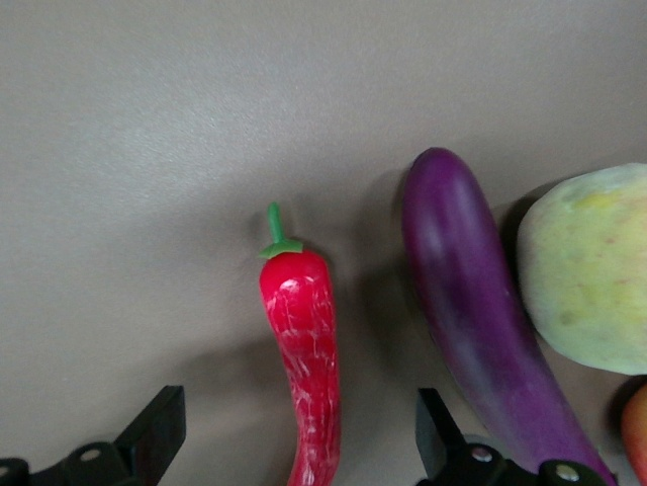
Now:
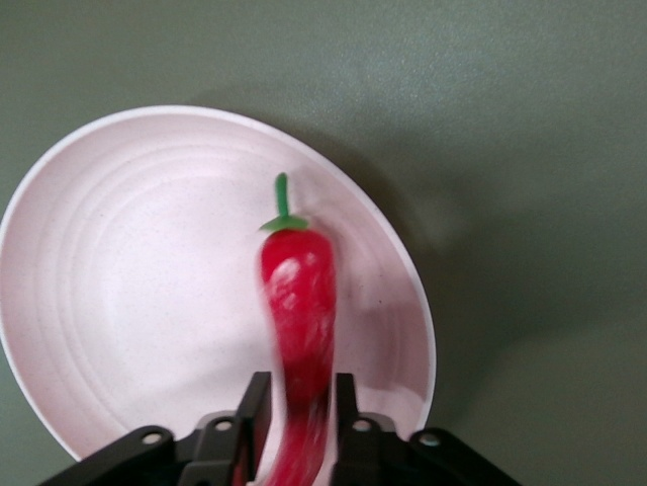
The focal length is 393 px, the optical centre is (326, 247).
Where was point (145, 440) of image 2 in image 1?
on the gripper
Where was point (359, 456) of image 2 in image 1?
on the gripper
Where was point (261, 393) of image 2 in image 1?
on the gripper
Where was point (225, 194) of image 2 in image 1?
out of view
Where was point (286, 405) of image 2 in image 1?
moved
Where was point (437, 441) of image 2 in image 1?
on the gripper
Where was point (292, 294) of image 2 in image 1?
moved
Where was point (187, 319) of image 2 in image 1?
out of view
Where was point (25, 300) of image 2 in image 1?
out of view
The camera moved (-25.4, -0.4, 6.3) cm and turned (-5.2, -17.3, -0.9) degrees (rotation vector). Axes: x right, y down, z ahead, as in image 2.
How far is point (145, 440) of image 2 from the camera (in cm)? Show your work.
Same point in image 1: it moves with the camera, so can't triangulate
Depth by eye ~ 10.7 cm
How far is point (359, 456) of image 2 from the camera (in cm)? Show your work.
Same point in image 1: it moves with the camera, so can't triangulate
Depth by eye ~ 9.9 cm
